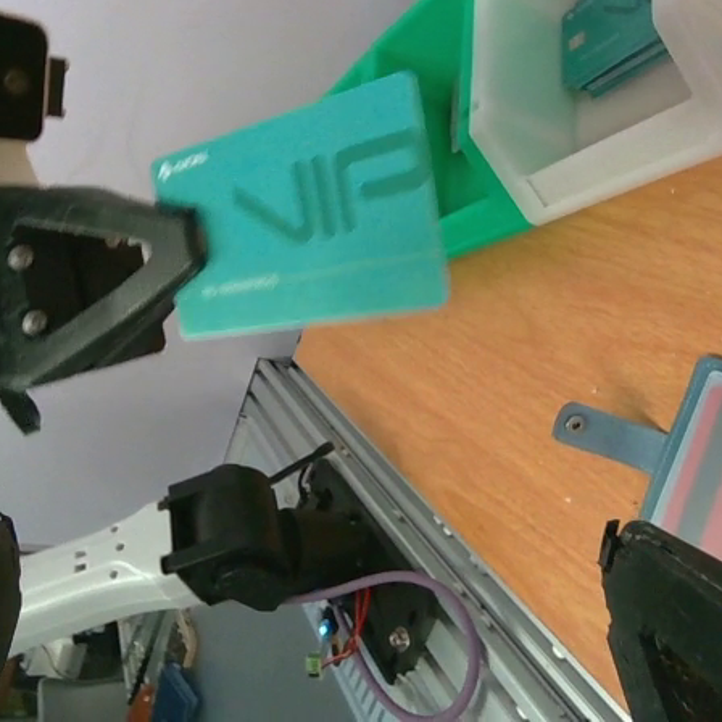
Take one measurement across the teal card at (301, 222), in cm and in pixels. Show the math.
Real span ≈ 5.3 cm
Edge pixels: (283, 116), (318, 321)
Span in pixels = √((318 − 283)² + (321 − 116)²) = 208 px
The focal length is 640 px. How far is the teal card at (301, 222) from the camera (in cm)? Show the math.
Depth = focal length × real span ÷ span in pixels = 640 × 5.3 ÷ 208 = 16.3 cm
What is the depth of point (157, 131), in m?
0.637
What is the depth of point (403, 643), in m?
0.414
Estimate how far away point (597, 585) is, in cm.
31.6
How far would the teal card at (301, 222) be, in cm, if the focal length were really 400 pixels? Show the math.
Depth = focal length × real span ÷ span in pixels = 400 × 5.3 ÷ 208 = 10.2 cm
